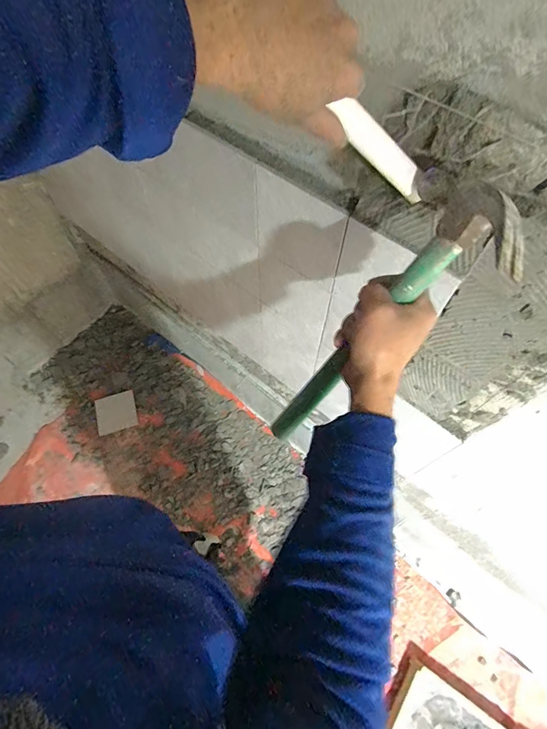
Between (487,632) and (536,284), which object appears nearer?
(536,284)

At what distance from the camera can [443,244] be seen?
1.070 ft

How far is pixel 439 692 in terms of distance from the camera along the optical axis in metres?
1.117

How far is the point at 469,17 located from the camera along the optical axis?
11.44 inches

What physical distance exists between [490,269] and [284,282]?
1.101ft

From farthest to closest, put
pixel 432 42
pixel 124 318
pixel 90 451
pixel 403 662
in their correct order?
pixel 124 318 → pixel 90 451 → pixel 403 662 → pixel 432 42

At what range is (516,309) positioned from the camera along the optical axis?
1.367ft

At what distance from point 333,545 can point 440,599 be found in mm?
1214

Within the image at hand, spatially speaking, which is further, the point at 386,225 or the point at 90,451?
the point at 90,451

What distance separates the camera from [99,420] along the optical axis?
1509mm

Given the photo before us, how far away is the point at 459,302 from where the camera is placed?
46.2cm

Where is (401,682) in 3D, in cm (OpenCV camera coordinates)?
(37.7, 93.9, 115.3)

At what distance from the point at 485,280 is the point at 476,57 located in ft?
0.658

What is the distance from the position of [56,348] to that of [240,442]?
89.1 centimetres

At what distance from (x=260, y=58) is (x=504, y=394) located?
50.0cm

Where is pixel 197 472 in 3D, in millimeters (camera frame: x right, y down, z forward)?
(-280, 398, 1435)

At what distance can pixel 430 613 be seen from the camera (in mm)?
1234

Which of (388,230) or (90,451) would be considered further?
(90,451)

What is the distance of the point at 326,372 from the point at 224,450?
113.6 cm

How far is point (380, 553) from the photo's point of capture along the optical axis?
12.06 inches

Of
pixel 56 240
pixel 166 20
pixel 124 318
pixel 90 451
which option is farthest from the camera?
pixel 124 318

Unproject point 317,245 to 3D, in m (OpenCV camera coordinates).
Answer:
(0.061, -0.165, 0.543)

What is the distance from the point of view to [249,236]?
65.6 cm
